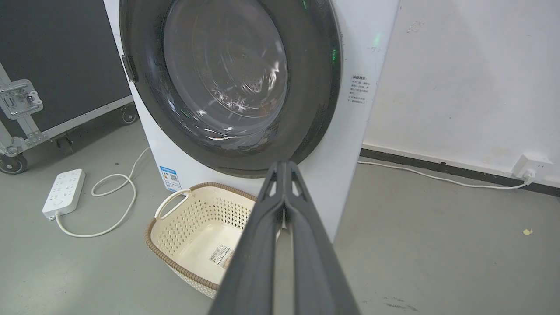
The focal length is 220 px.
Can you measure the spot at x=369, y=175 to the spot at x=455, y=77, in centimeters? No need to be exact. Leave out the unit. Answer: 48
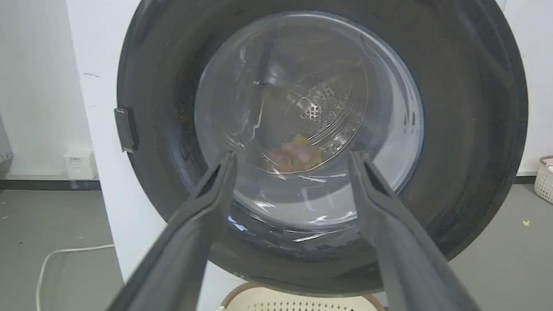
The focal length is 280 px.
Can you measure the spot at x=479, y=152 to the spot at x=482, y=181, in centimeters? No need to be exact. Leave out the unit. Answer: 4
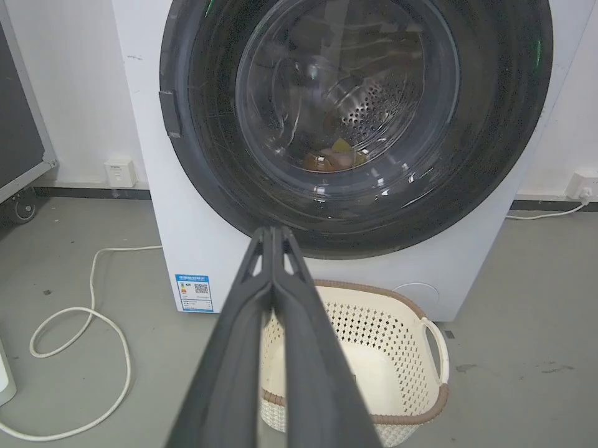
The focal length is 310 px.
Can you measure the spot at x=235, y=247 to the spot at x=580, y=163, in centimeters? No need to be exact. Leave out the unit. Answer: 125
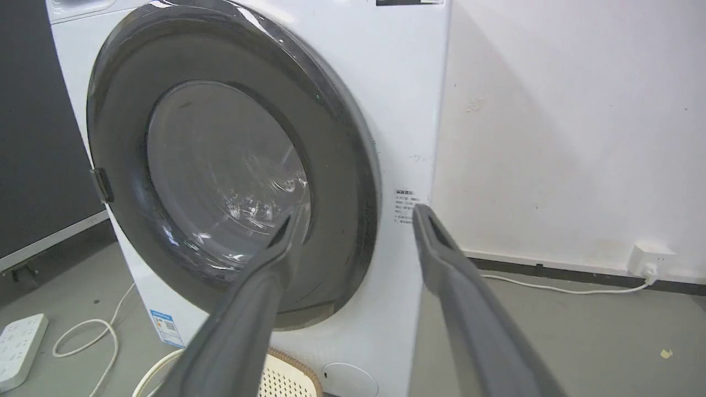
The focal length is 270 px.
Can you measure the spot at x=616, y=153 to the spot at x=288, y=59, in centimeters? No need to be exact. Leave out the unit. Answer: 91
